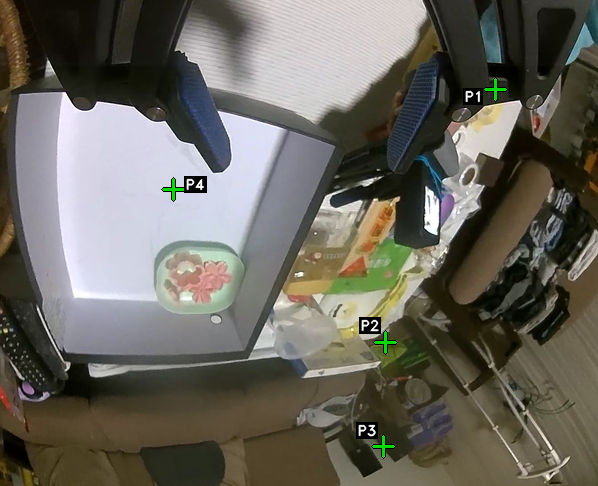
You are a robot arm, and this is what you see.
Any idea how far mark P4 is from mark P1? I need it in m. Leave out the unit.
0.32
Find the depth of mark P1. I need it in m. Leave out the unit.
0.06
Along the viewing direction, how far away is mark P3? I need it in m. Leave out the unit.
1.53
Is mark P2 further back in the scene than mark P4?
yes
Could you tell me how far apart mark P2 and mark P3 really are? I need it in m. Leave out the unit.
0.88
